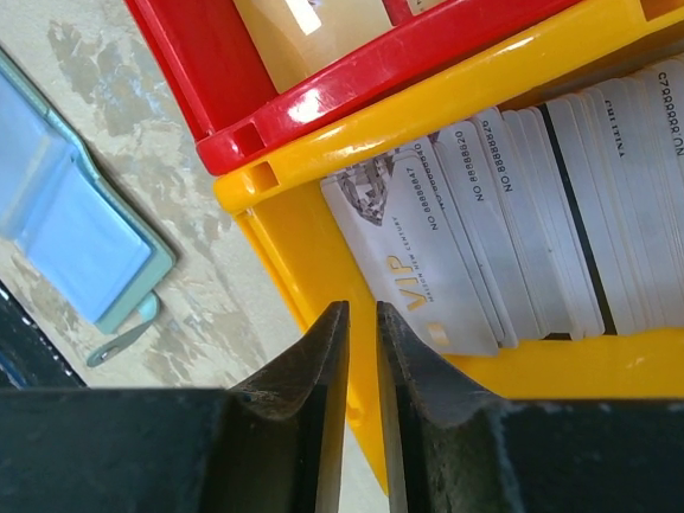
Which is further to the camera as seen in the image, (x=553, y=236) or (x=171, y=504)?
(x=553, y=236)

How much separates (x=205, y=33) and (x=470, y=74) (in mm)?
114

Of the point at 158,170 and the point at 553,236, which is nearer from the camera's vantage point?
the point at 553,236

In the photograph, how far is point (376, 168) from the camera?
0.570ft

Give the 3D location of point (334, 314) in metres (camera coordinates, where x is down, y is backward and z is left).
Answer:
(0.016, -0.128, 0.002)

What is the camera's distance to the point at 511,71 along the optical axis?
0.088 m

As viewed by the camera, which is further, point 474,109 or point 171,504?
point 474,109

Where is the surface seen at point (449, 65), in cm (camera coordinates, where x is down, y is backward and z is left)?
(-4.0, -9.6, -2.3)

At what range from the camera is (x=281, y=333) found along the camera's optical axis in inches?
9.93

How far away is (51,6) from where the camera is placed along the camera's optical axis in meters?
0.222

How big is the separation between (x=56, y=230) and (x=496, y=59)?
0.269 metres

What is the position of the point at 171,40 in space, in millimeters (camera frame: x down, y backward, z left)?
(-71, -154, 56)

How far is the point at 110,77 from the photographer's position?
0.225 metres

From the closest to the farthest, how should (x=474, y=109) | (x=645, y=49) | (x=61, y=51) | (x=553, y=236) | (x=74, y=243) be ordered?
1. (x=474, y=109)
2. (x=645, y=49)
3. (x=553, y=236)
4. (x=61, y=51)
5. (x=74, y=243)

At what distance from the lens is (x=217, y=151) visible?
12.3 centimetres

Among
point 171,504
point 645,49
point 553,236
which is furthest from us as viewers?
point 553,236

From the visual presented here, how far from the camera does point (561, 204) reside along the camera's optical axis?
0.487ft

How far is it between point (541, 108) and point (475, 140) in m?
0.021

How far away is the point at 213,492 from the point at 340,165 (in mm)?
86

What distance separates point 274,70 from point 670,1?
0.466ft

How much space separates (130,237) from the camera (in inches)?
9.81

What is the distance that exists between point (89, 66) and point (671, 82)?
24.1 cm

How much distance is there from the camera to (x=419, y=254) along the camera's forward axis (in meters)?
0.182
